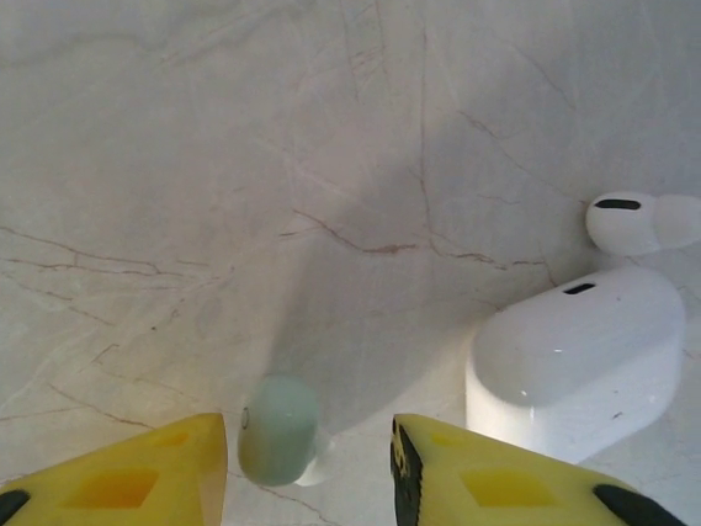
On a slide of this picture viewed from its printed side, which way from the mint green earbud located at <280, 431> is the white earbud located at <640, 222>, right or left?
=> right
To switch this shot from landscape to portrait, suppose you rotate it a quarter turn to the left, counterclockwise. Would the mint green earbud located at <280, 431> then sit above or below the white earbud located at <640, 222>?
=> below
